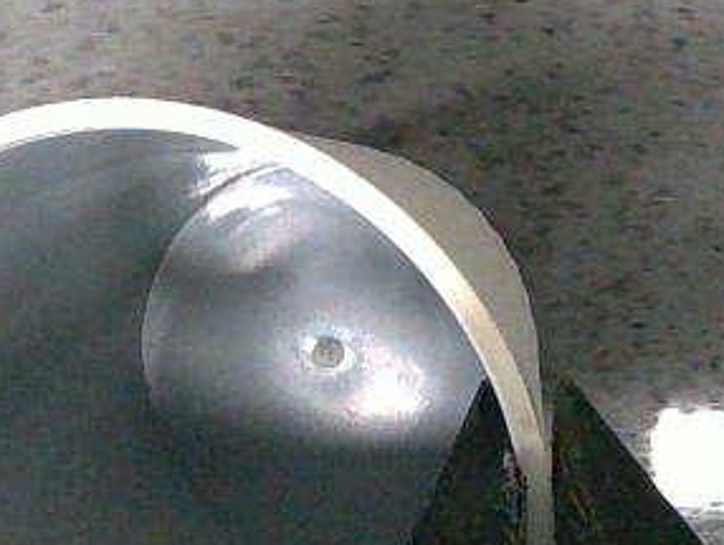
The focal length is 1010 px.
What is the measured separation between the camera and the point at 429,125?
19.0cm

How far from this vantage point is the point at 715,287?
0.184m

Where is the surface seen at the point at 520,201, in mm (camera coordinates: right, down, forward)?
(30, -13, 188)

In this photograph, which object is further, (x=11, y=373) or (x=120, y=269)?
(x=120, y=269)

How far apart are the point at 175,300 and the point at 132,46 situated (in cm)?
5.5

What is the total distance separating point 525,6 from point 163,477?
0.344 ft

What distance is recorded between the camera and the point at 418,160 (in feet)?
0.626

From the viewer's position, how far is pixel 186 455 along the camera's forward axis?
0.172m

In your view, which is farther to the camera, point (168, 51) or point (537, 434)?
point (168, 51)

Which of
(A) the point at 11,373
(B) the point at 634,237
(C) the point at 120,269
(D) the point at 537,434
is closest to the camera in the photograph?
(D) the point at 537,434

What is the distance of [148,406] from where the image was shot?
173mm

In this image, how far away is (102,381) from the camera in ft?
0.536

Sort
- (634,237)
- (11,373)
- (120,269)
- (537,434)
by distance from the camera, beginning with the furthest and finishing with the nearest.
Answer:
1. (634,237)
2. (120,269)
3. (11,373)
4. (537,434)

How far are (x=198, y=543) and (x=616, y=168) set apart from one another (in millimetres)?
97

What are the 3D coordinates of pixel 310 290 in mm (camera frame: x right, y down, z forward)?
(-9, 3, 175)

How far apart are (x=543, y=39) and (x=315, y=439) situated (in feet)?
0.274

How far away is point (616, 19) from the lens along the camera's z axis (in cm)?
18.2

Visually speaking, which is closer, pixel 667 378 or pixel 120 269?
pixel 120 269

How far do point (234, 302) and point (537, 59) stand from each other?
71 mm

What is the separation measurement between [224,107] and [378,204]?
0.117 metres

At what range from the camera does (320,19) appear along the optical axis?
19.1 centimetres

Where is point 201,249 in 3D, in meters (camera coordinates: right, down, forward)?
(-0.027, -0.004, 0.176)

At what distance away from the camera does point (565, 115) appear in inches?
7.30
